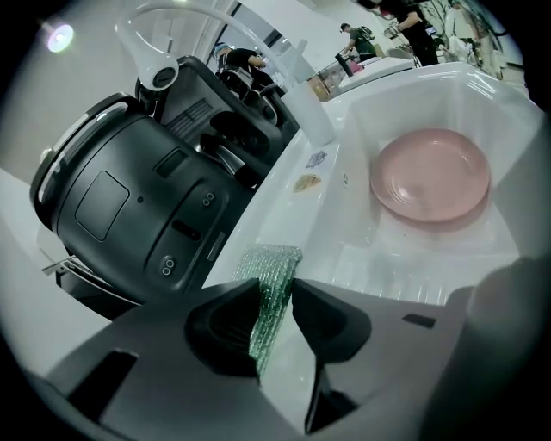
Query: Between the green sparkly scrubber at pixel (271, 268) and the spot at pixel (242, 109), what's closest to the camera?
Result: green sparkly scrubber at pixel (271, 268)
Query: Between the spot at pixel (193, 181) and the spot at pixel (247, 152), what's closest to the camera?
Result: spot at pixel (193, 181)
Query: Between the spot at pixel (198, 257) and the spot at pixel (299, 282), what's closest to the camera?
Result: spot at pixel (299, 282)
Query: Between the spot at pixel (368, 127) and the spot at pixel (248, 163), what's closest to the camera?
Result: spot at pixel (368, 127)
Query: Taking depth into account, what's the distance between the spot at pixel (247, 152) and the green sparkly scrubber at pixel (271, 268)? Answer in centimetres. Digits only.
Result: 59.9
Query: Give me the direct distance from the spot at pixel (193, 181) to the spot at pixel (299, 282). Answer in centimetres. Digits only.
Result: 40.8
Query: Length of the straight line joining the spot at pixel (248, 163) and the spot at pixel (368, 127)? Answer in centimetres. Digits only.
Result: 49.9
